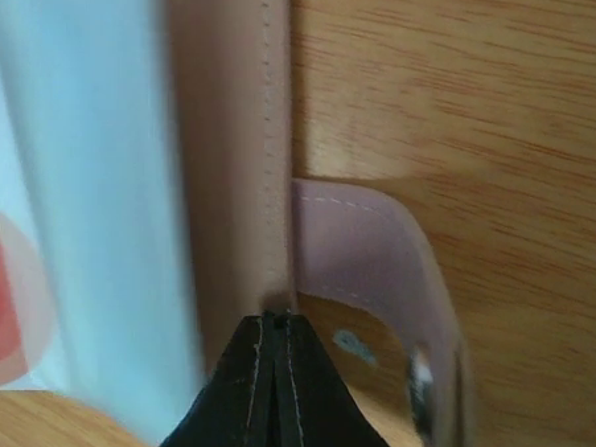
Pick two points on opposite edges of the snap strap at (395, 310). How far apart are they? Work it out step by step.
Actual span ≈ 4.9 cm
Edges: (305, 180), (472, 421)
Span in the image = √((472 - 305)² + (421 - 180)²) = 293 px
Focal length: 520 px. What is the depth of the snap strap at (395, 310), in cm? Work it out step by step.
Distance from the camera = focal length · actual span / span in the image = 520 · 4.9 / 293 = 8.7 cm
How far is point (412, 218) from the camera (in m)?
0.083
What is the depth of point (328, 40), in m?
0.081
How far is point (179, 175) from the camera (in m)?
0.091
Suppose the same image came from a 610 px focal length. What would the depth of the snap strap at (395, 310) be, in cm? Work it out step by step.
Distance from the camera = focal length · actual span / span in the image = 610 · 4.9 / 293 = 10.2 cm
